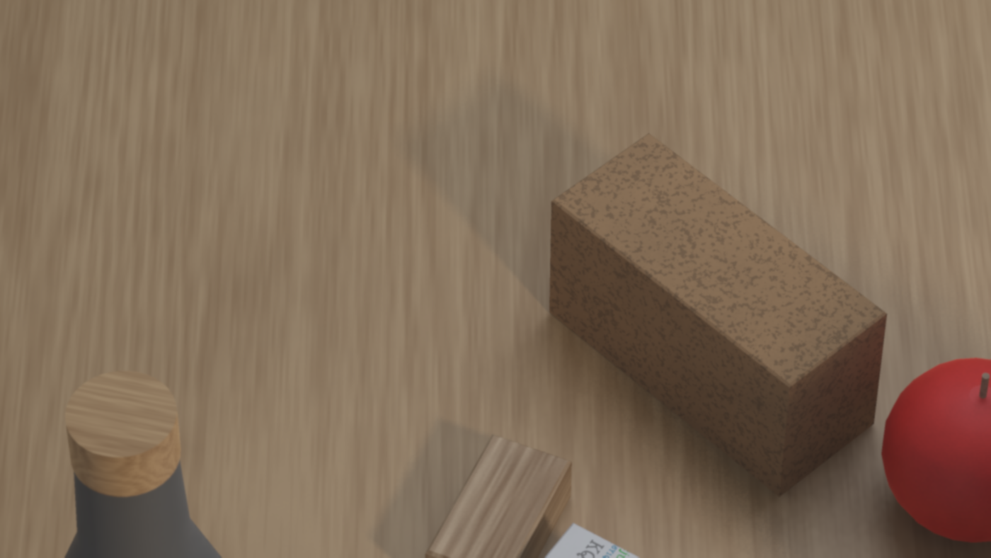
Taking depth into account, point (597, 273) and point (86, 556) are 0.3m apart.
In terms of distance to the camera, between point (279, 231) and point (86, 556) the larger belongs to point (279, 231).
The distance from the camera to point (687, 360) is 1.3m.
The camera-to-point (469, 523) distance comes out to 1.3m.
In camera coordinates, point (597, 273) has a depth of 1.3m.
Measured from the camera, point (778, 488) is 1.3m away.
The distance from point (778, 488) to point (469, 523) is 0.1m.
